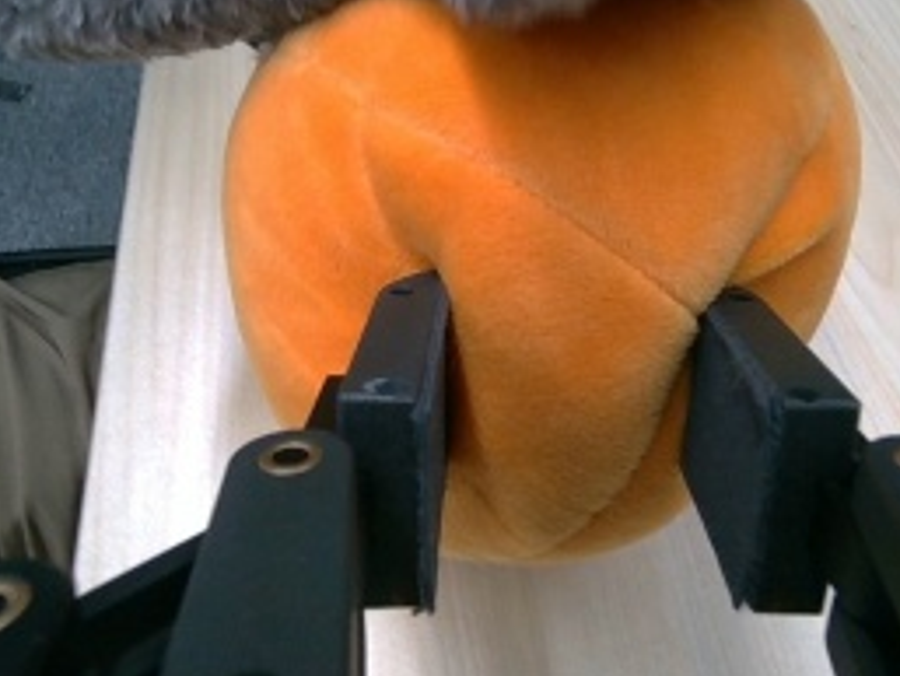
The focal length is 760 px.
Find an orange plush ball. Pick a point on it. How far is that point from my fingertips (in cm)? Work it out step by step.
Where the fingertips would meet: at (546, 321), depth ≈ 11.2 cm
Orange plush ball: at (597, 162), depth ≈ 8.5 cm
Forward = object depth - fingertip depth = 8.5 - 11.2 = -2.7 cm
Right of the fingertips ≈ 0.3 cm
Down from the fingertips ≈ -1.9 cm
Distance = √(forward² + right² + down²) = √((-2.7)² + 0.3² + (-1.9)²) = 3.3 cm
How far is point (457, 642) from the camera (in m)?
0.173
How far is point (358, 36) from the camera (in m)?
0.092
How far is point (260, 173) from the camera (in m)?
0.104
